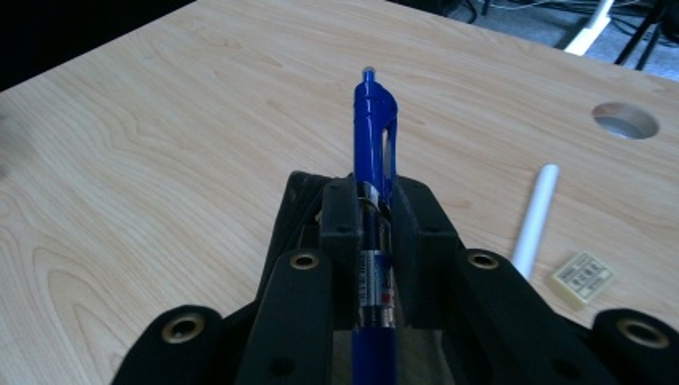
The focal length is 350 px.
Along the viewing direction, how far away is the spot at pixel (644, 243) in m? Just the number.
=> 0.230
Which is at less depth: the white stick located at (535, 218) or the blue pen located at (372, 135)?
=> blue pen
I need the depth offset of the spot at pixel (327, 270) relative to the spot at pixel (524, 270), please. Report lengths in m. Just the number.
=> -0.143
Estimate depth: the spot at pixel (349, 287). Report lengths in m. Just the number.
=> 0.079
